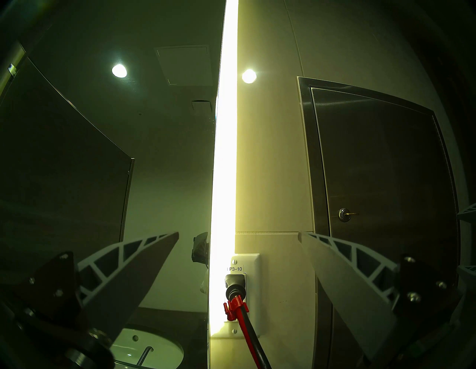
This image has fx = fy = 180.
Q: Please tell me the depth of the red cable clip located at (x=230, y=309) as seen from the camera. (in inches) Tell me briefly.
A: Looks like 6.9 in.
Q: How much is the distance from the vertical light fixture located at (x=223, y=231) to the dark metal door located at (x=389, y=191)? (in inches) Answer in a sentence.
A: I'd say 12.0 in.
